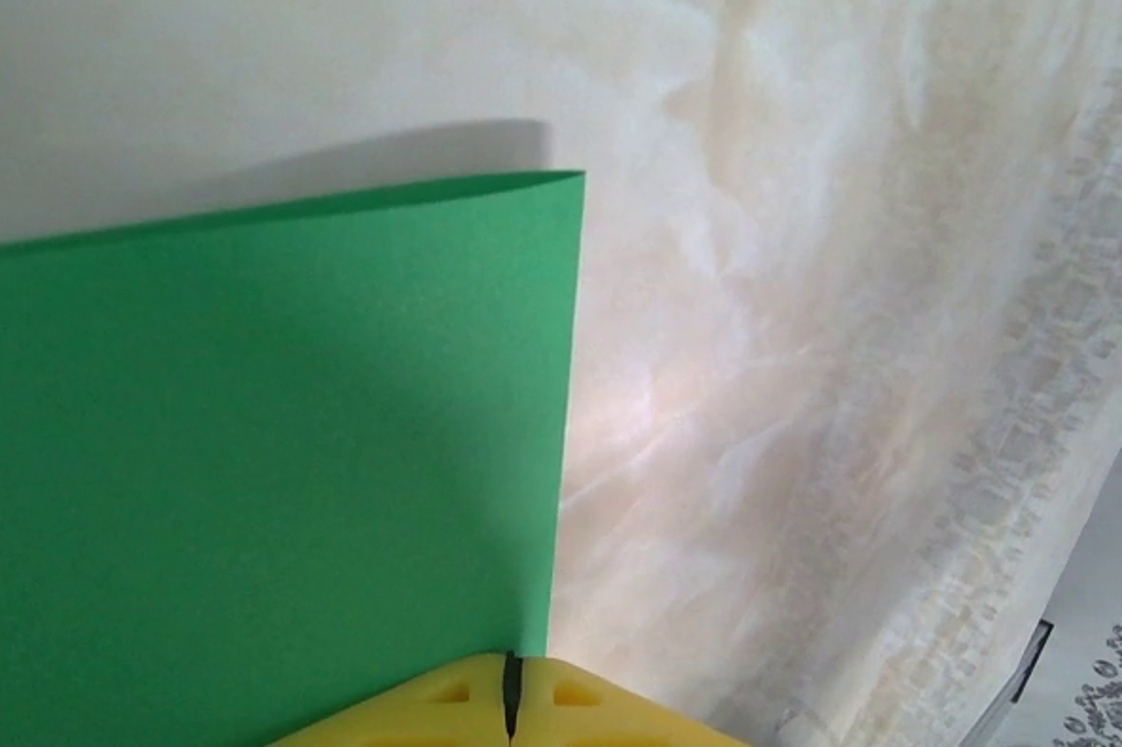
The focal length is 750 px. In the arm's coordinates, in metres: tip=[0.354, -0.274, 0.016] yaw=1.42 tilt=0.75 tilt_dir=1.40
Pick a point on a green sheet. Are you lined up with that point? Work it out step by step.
Green sheet: at (237, 456)
Where the gripper would land if lowered straight down: (498, 685)
Gap right in the image ≈ -0.028 m
Gap up in the image ≈ 0.045 m
Image right, in the arm's axes = (cos(yaw), sin(yaw)) = (cos(1.42), sin(1.42)) = (0.150, 0.989)
Image up, in the arm's axes = (-sin(yaw), cos(yaw)) = (-0.989, 0.150)
Move = gap right × image right + gap up × image up = -0.028 × (0.150, 0.989) + 0.045 × (-0.989, 0.150) = (-0.049, -0.021) m
New position = tip + move = (0.354, -0.274) + (-0.049, -0.021) = (0.305, -0.295) m
Length of the move = √((-0.049)² + (-0.021)²) = 0.053 m
Lined up (within 0.02 m)? 0.053 ≥ 0.02, so no
